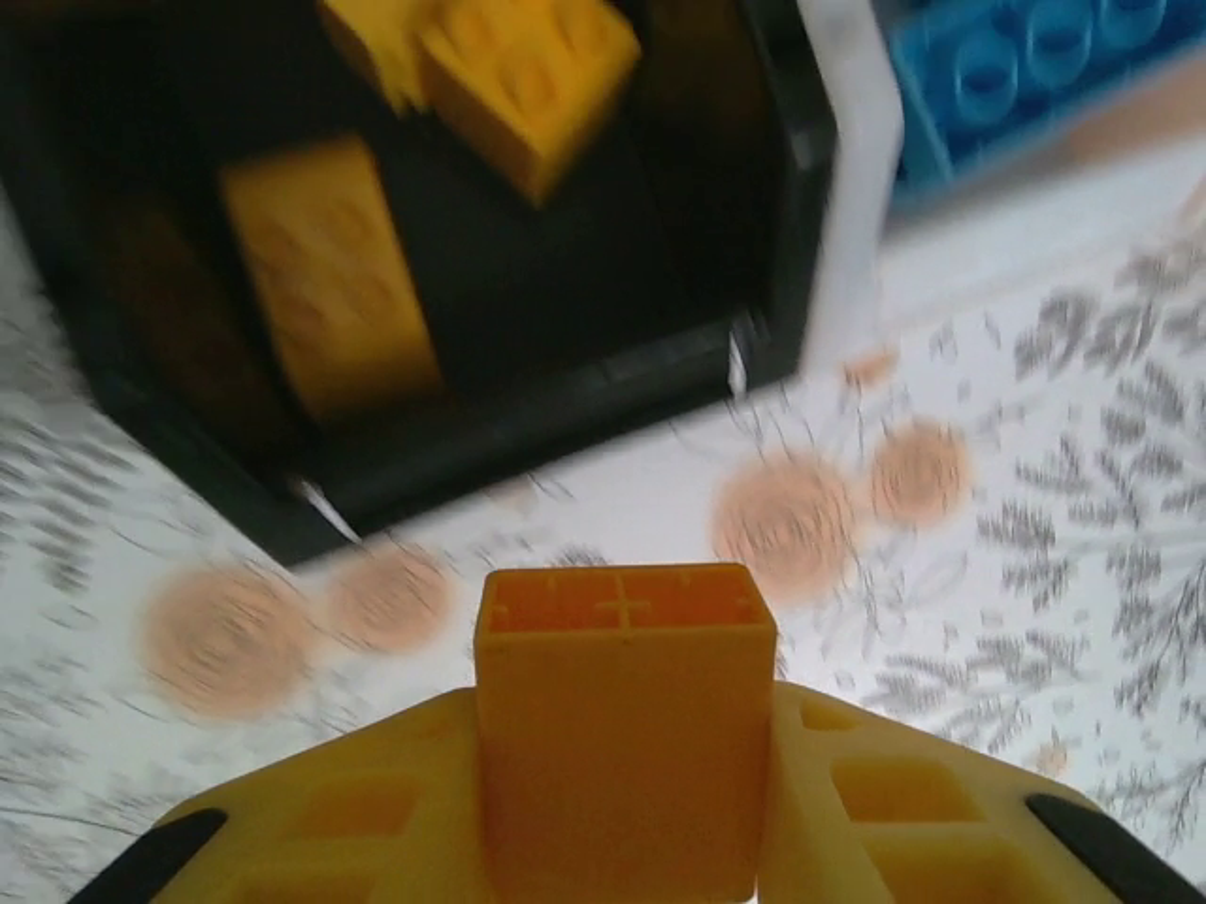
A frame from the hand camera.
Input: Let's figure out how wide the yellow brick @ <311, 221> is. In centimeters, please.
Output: Around 3.1 cm across.
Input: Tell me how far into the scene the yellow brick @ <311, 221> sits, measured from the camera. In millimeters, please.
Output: It's 157 mm away.
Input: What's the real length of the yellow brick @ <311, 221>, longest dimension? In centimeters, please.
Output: It's about 5.6 cm long.
